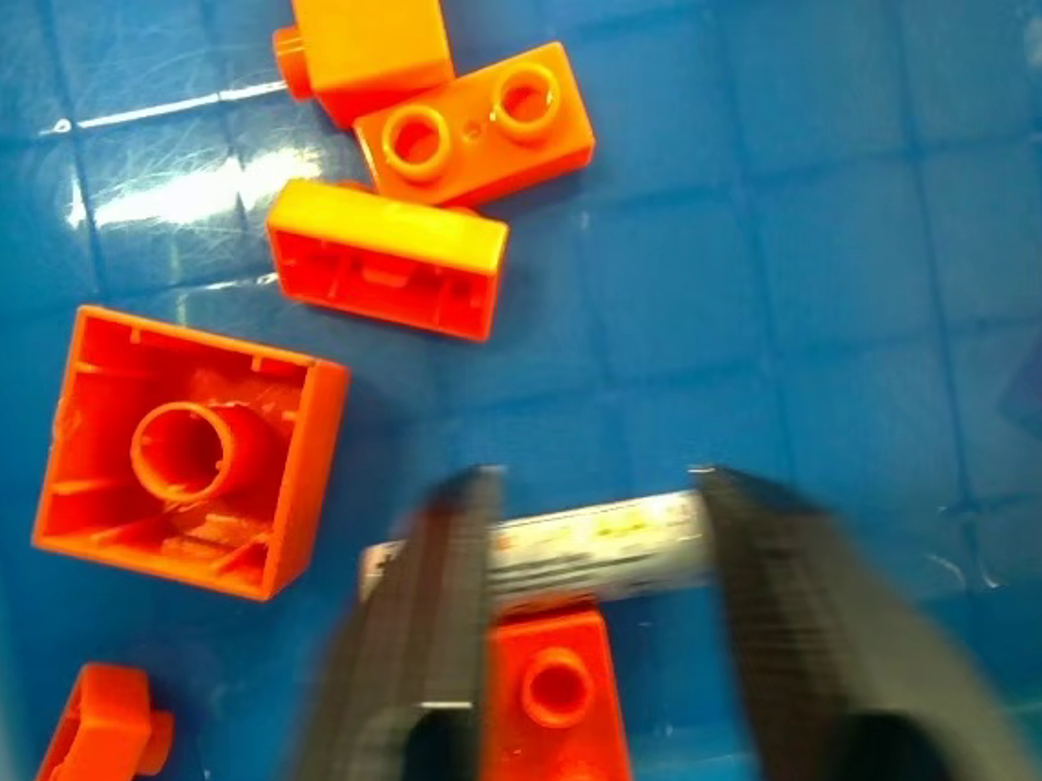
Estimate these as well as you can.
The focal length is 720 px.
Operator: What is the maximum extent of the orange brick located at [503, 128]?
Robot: approx. 3.4 centimeters
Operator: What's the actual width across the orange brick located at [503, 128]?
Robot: approx. 1.8 centimeters
